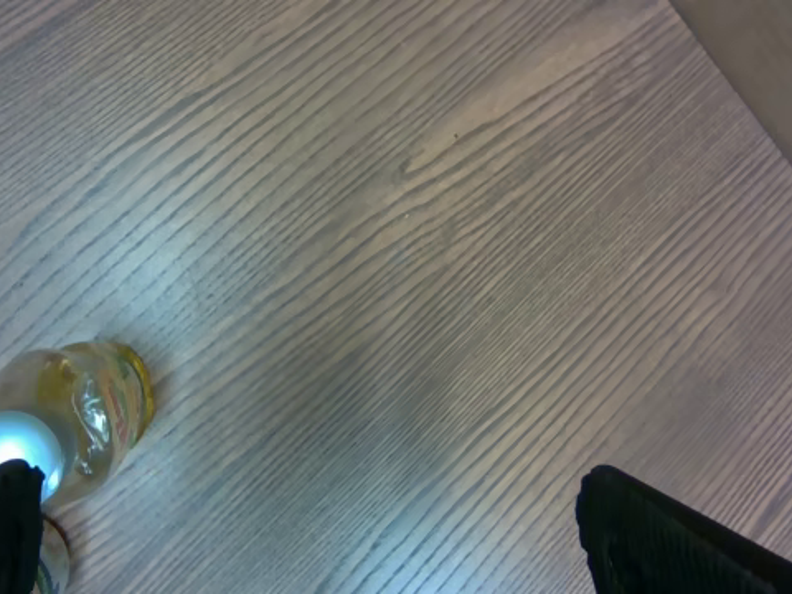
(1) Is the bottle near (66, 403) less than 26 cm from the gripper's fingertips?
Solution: Yes.
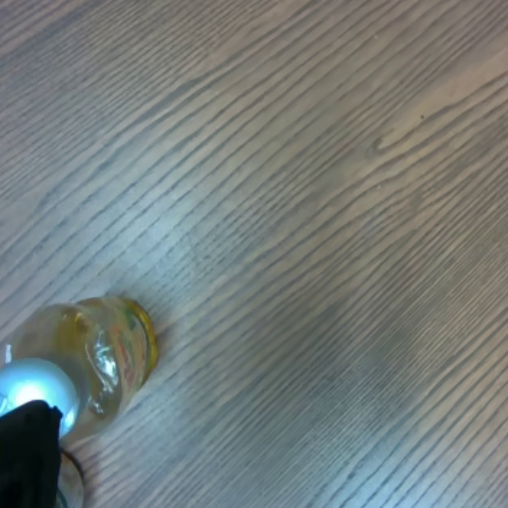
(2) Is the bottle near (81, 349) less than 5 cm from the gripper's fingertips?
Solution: No.
